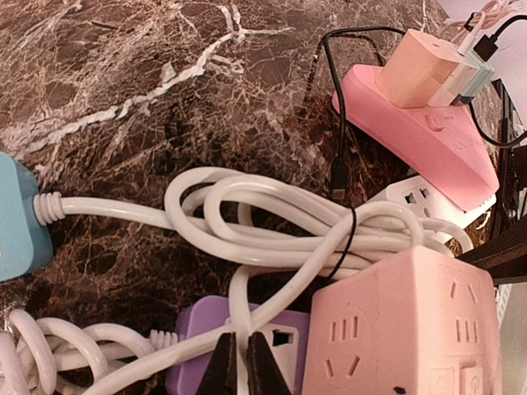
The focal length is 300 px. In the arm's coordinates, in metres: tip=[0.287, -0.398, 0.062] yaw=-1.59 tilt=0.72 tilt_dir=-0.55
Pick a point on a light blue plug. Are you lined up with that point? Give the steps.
Light blue plug: pixel (7, 241)
Spot straight below the gripper: (203, 313)
Error right in the picture ≈ -0.084 m
Error up in the picture ≈ 0.033 m
Picture right, in the arm's axes = (cos(yaw), sin(yaw)) = (cos(-1.59), sin(-1.59)) = (-0.019, -1.000)
Picture up, in the arm's axes = (-sin(yaw), cos(yaw)) = (1.000, -0.019)
Move = error right × picture right + error up × picture up = -0.084 × (-0.019, -1.000) + 0.033 × (1.000, -0.019) = (0.035, 0.083) m
New position = tip + move = (0.287, -0.398) + (0.035, 0.083) = (0.322, -0.315) m
Distance to move = √(0.035² + 0.083²) = 0.090 m
Lined up (within 0.02 m)? 0.090 ≥ 0.02, so no
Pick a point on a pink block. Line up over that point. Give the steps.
Pink block: pixel (437, 140)
Spot straight below the gripper: (203, 313)
Error right in the picture ≈ 0.134 m
Error up in the picture ≈ 0.090 m
Picture right, in the arm's axes = (cos(yaw), sin(yaw)) = (cos(-1.59), sin(-1.59)) = (-0.019, -1.000)
Picture up, in the arm's axes = (-sin(yaw), cos(yaw)) = (1.000, -0.019)
Move = error right × picture right + error up × picture up = 0.134 × (-0.019, -1.000) + 0.090 × (1.000, -0.019) = (0.087, -0.136) m
New position = tip + move = (0.287, -0.398) + (0.087, -0.136) = (0.374, -0.534) m
Distance to move = √(0.087² + (-0.136)²) = 0.161 m
Lined up to begin with (within 0.02 m)? 0.161 ≥ 0.02, so no
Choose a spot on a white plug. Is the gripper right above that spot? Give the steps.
White plug: pixel (415, 193)
Spot straight below the gripper: (203, 313)
Error right in the picture ≈ 0.127 m
Error up in the picture ≈ 0.059 m
Picture right, in the arm's axes = (cos(yaw), sin(yaw)) = (cos(-1.59), sin(-1.59)) = (-0.019, -1.000)
Picture up, in the arm's axes = (-sin(yaw), cos(yaw)) = (1.000, -0.019)
Move = error right × picture right + error up × picture up = 0.127 × (-0.019, -1.000) + 0.059 × (1.000, -0.019) = (0.057, -0.128) m
New position = tip + move = (0.287, -0.398) + (0.057, -0.128) = (0.344, -0.526) m
Distance to move = √(0.057² + (-0.128)²) = 0.140 m
Lined up (within 0.02 m)? 0.140 ≥ 0.02, so no
